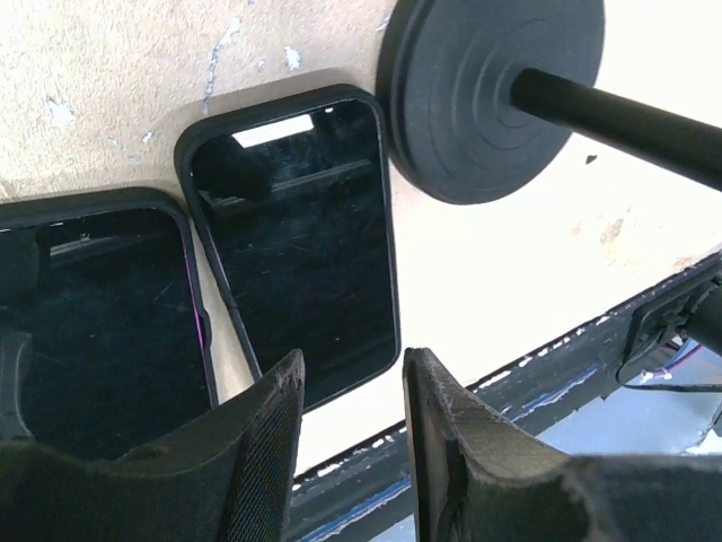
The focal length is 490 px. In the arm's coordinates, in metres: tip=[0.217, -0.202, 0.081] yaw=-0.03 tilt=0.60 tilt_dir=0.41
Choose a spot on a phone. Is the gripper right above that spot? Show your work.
Phone: at (293, 237)
Going straight down, the gripper lands at: (286, 264)
Gap right in the image: about 0.004 m
Gap up in the image: about 0.011 m
Image right, in the arm's axes = (cos(yaw), sin(yaw)) = (cos(-0.03), sin(-0.03)) = (1.000, -0.030)
Image up, in the arm's axes = (-sin(yaw), cos(yaw)) = (0.030, 1.000)
Move = gap right * image right + gap up * image up = 0.004 * (1.000, -0.030) + 0.011 * (0.030, 1.000) = (0.004, 0.011) m
Target = tip + move = (0.217, -0.202) + (0.004, 0.011) = (0.221, -0.191) m
Length of the move = sqrt(0.004^2 + 0.011^2) = 0.012 m
Lined up (within 0.02 m)? 0.012 < 0.02, so yes
